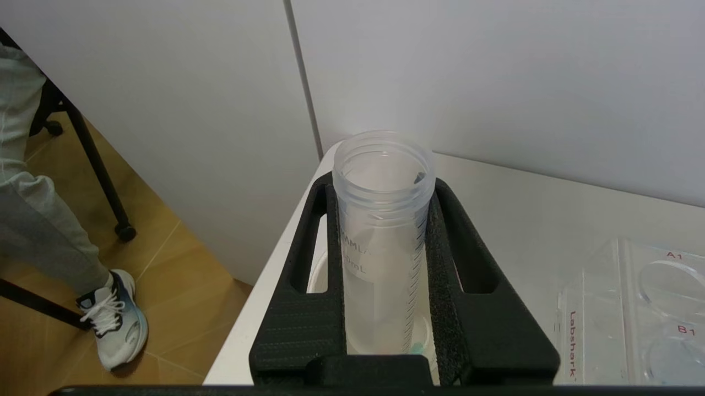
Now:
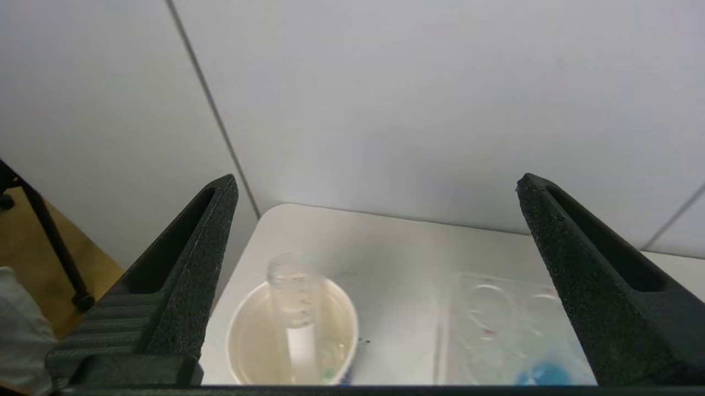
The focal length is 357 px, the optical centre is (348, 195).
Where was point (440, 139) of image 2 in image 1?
[592, 55]
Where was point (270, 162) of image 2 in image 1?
[343, 81]
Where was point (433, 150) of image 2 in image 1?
[575, 72]
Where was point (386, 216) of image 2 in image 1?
[478, 162]
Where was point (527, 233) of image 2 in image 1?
[669, 198]
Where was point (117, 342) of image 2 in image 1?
on the gripper
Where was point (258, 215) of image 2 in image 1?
[315, 151]
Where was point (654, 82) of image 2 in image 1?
out of view
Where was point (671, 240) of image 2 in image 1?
out of view
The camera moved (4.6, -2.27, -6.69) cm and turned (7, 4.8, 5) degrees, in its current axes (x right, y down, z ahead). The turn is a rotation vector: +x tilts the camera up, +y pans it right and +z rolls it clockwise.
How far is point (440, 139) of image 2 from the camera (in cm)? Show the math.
Same point in image 1: (592, 55)
Lens distortion: small
With the camera's turn undone = (592, 55) rotated by (-7, -4.8, -5) degrees = (532, 91)
Disparity in x = 532 − 440 = 92 px
Pixels from centre = 532 − 348 = 184 px
Depth = (focal length × move right − pixels from centre × move ahead) / disparity = (357 × 4.6 − 184 × (-6.69)) / 92 = (1642.2 − (-1230.96)) / 92 = 2873.16 / 92 = 31.2 cm
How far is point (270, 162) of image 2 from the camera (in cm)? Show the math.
Same point in image 1: (343, 81)
Lens distortion: small
With the camera's turn undone = (343, 81) rotated by (-7, -4.8, -5) degrees = (306, 129)
Disparity in x = 306 − 270 = 36 px
Pixels from centre = 306 − 348 = -42 px
Depth = (focal length × move right − pixels from centre × move ahead) / disparity = (357 × 4.6 − (-42) × (-6.69)) / 36 = (1642.2 − 280.98) / 36 = 1361.22 / 36 = 37.8 cm
